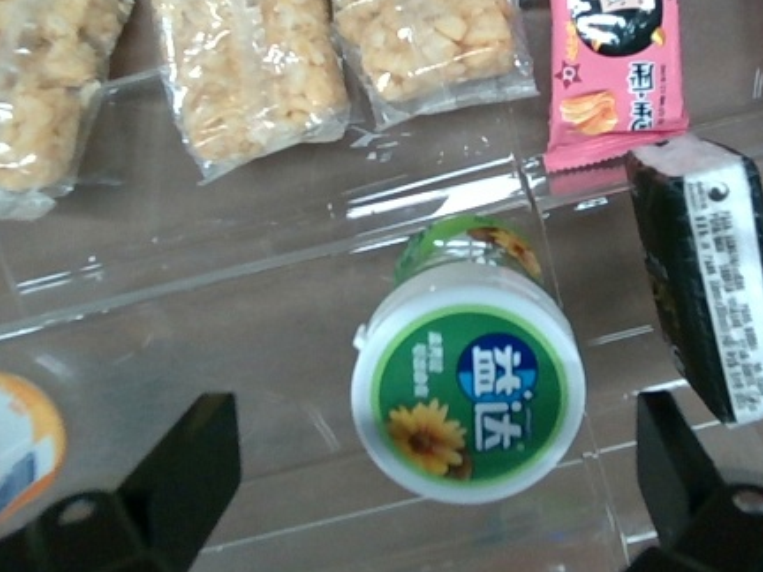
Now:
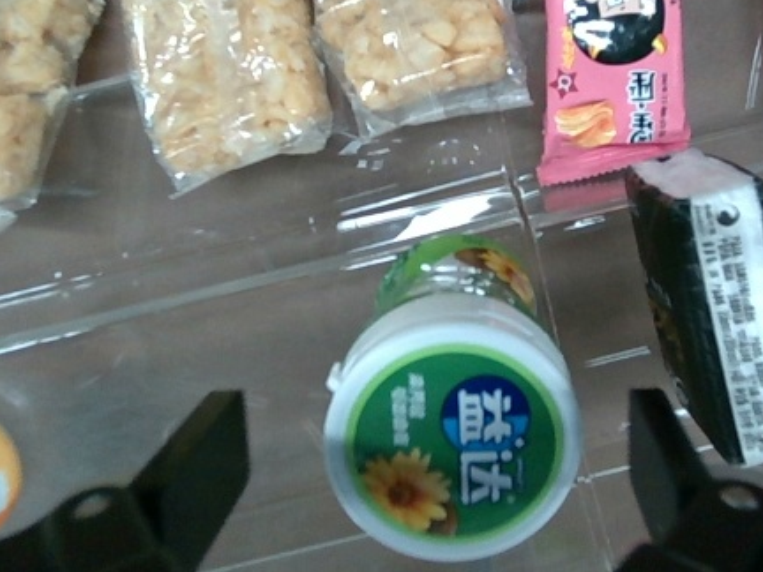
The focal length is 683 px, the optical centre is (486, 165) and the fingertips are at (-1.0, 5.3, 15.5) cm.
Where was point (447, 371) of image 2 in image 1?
[463, 329]
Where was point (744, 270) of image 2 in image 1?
[734, 243]
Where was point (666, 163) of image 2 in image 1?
[664, 147]
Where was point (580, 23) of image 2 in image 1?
[583, 18]
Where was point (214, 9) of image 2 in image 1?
[239, 7]
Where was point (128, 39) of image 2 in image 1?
[157, 36]
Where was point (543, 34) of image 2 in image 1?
[548, 28]
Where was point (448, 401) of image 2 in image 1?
[464, 356]
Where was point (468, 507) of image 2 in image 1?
[482, 453]
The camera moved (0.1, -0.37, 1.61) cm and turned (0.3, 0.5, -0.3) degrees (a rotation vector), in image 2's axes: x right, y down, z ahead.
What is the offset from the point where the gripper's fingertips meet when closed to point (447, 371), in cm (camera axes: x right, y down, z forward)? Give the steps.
In image 1: (463, 329)
Lens distortion: small
Without the rotation = (463, 329) rotated by (-0.3, -0.5, 0.3) degrees = (456, 333)
Parallax in y = 333 − 371 = -38 px
Pixels from centre = 333 − 165 = 168 px
Depth = (focal length × move down − pixels from centre × move ahead) ÷ parallax = (683 × (-0.37) − 168 × 1.61) ÷ (-38) = (-252.71 − 270.48) ÷ (-38) = -523.19 ÷ (-38) = 13.8 cm
Right of the camera = (x − centre x) × depth ÷ focal length = (447 − 486) × 13.8 ÷ 683 = -0.8 cm
Down from the camera = (y − centre y) × depth ÷ focal length = (371 − 165) × 13.8 ÷ 683 = 4.2 cm
Offset = (right, down, depth) − fingertips = (-0.8, 4.2, 13.8) − (-1.0, 5.3, 15.5) = (0.2, -1.1, -1.7) cm
Between the fingers? maybe
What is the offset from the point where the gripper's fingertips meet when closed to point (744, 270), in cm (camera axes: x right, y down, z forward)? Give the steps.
In image 1: (734, 243)
Lens distortion: small
Without the rotation = (734, 243) rotated by (-0.3, -0.5, 0.3) degrees = (727, 248)
Parallax in y = 248 − 270 = -22 px
Pixels from centre = 248 − 165 = 83 px
Depth = (focal length × move down − pixels from centre × move ahead) ÷ parallax = (683 × (-0.37) − 83 × 1.61) ÷ (-22) = (-252.71 − 133.63) ÷ (-22) = -386.34 ÷ (-22) = 17.6 cm
Right of the camera = (x − centre x) × depth ÷ focal length = (744 − 486) × 17.6 ÷ 683 = 6.6 cm
Down from the camera = (y − centre y) × depth ÷ focal length = (270 − 165) × 17.6 ÷ 683 = 2.7 cm
Offset = (right, down, depth) − fingertips = (6.6, 2.7, 17.6) − (-1.0, 5.3, 15.5) = (7.6, -2.6, 2.1) cm
Between the fingers? no
